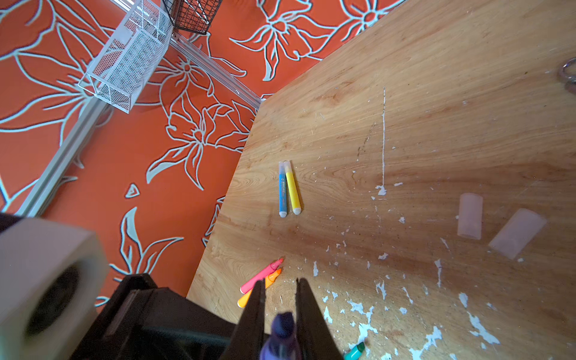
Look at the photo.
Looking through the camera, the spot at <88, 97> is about 22.0 inches away.
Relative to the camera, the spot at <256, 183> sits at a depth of 22.0 inches.
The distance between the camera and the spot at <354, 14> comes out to 18.2 inches.
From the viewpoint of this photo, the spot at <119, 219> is 22.8 inches away.
